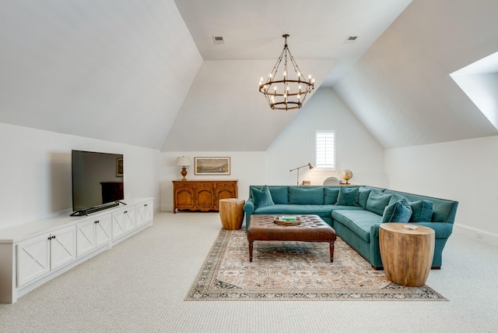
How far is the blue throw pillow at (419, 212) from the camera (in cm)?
379.3
